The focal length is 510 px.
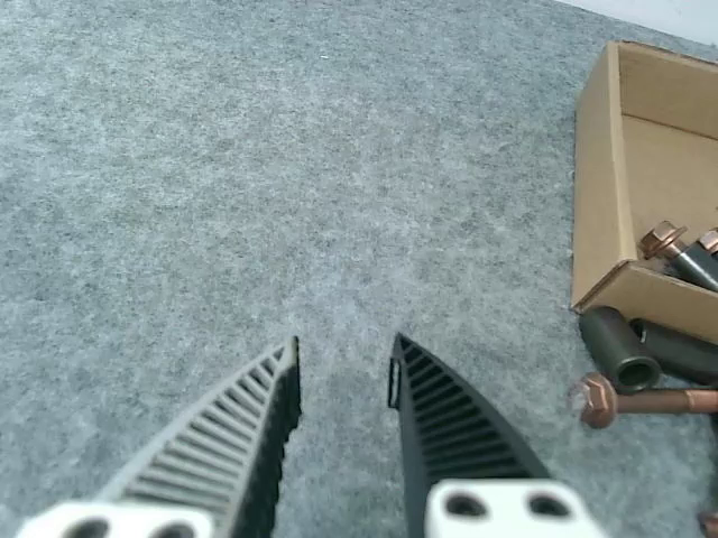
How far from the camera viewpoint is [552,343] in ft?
0.672

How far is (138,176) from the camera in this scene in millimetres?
227

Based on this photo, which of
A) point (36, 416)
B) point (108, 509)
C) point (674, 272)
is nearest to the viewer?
point (108, 509)

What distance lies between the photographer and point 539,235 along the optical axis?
235mm

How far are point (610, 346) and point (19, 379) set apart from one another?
8.56 inches

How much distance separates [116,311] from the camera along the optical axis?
0.639 feet

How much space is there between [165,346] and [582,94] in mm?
264

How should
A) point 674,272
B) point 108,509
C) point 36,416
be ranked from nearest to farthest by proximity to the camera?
1. point 108,509
2. point 36,416
3. point 674,272

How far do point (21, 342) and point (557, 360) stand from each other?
202 mm

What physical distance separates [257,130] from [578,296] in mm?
166

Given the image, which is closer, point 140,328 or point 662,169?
point 140,328

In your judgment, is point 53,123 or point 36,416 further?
point 53,123

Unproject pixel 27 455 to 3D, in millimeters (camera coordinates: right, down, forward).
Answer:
(-109, 61, 168)

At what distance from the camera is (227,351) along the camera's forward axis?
0.190 m

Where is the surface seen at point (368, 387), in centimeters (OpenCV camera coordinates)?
(0.4, 4.3, 19.0)

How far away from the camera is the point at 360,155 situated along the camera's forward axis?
247 millimetres

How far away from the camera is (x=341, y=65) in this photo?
0.281 meters

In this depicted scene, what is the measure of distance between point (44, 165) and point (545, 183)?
0.769 ft

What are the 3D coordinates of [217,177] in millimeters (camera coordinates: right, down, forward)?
(-64, -43, 231)

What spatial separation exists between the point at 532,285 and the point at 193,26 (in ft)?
0.747

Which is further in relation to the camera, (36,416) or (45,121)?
(45,121)

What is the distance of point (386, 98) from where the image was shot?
0.272m

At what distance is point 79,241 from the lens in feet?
0.683
